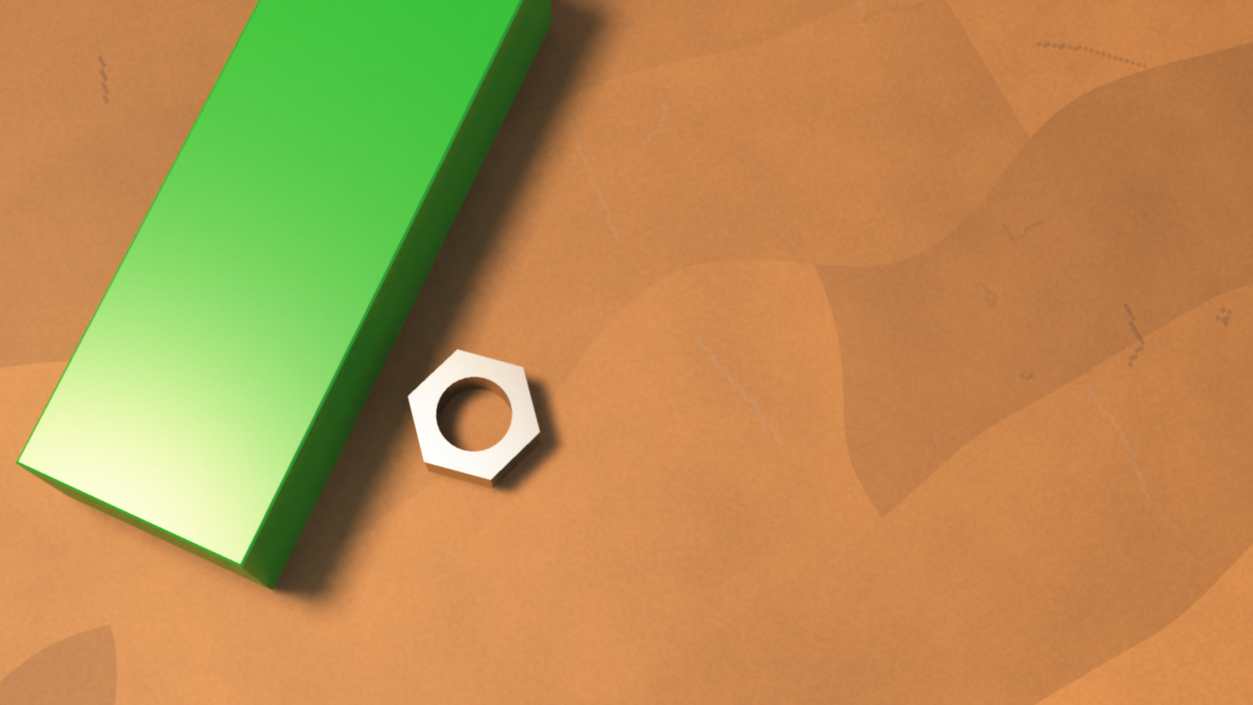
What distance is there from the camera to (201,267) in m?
0.326

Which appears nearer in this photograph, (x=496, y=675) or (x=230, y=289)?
(x=230, y=289)

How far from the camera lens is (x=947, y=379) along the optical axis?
35.9 cm

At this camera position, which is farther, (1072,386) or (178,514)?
(1072,386)

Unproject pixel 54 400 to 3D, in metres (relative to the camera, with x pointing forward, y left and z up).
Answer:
(0.321, 0.086, -0.007)

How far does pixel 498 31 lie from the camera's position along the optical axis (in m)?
0.335

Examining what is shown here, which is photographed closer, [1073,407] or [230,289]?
[230,289]

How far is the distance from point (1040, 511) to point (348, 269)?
0.122 meters

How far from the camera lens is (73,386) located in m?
0.321

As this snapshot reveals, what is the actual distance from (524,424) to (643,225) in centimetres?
4.3

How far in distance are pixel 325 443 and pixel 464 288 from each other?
4.0 centimetres

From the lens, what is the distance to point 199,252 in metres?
0.326

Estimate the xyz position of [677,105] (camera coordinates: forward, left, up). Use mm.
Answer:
(368, -9, 43)

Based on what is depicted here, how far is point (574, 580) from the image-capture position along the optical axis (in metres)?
0.350

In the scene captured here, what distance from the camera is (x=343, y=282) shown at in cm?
32.6

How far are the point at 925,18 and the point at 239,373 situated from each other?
0.137 meters

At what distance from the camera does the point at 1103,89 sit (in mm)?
371

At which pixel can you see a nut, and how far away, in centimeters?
(458,381), 34.8 centimeters
